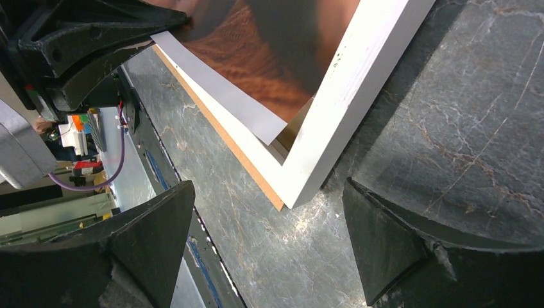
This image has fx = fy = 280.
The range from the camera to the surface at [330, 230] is 19 centimeters.
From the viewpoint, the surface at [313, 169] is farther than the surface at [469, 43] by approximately 4 centimeters.
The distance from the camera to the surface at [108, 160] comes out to 88 centimeters.
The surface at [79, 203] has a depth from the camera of 443 centimeters.
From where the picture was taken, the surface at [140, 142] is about 52 centimeters away.
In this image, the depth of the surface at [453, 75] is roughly 12 centimeters.
